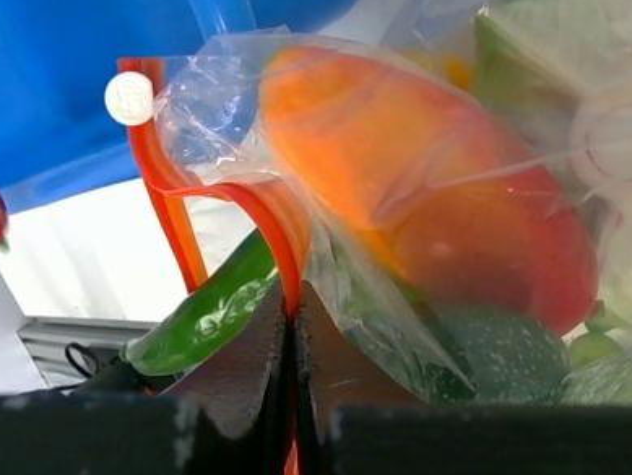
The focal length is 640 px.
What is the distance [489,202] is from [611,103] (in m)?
0.064

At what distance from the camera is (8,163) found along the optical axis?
46.6 cm

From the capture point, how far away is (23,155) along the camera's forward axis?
474 millimetres

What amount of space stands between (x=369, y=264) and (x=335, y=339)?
0.051m

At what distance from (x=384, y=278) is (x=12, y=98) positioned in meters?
0.426

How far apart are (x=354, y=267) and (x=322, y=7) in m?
0.154

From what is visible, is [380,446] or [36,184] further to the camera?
[36,184]

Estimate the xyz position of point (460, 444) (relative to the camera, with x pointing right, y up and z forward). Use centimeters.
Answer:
(0.8, -1.1, 3.3)

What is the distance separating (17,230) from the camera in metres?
0.715

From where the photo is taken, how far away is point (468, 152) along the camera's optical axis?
16.4cm

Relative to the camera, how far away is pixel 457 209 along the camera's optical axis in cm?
16.1

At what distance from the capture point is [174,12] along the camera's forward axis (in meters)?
0.382

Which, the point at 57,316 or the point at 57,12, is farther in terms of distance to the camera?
the point at 57,316

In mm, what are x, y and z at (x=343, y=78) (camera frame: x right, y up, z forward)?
(6, 42, 162)

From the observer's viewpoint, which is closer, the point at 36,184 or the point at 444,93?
the point at 444,93

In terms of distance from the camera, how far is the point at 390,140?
0.526 ft

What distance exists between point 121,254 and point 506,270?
47.5cm

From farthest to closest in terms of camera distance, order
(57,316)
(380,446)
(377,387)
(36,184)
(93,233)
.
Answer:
(57,316) → (93,233) → (36,184) → (377,387) → (380,446)

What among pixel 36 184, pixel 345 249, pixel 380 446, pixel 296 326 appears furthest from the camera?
pixel 36 184

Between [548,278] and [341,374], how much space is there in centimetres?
9.9

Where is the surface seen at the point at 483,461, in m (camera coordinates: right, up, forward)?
(0.009, -0.012, 0.033)

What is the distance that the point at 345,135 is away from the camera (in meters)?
0.158

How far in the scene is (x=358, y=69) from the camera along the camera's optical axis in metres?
0.164
